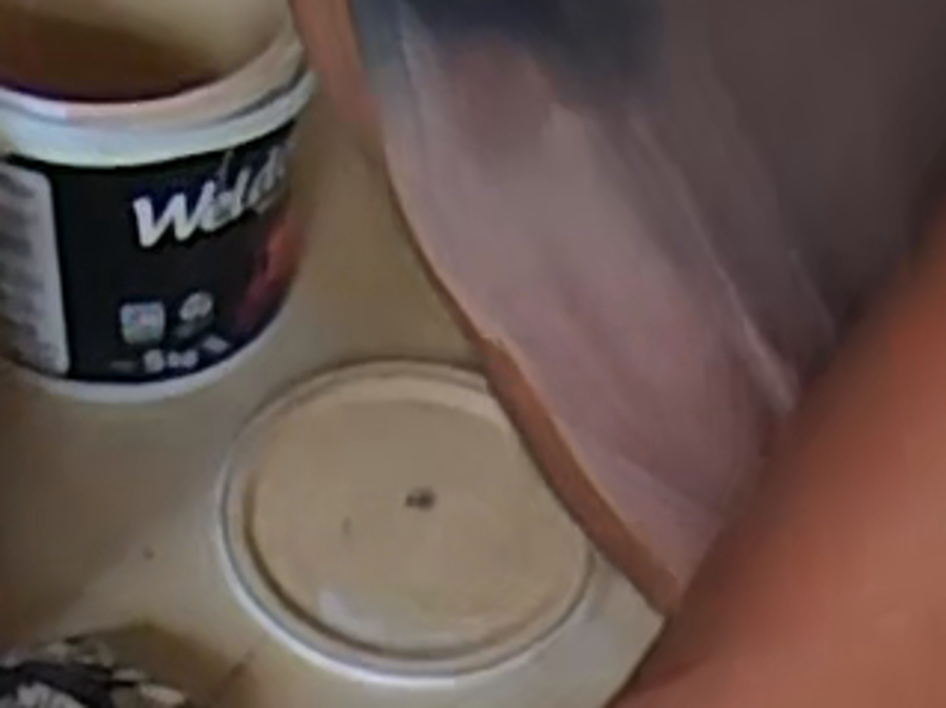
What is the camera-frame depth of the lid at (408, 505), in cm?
84.0
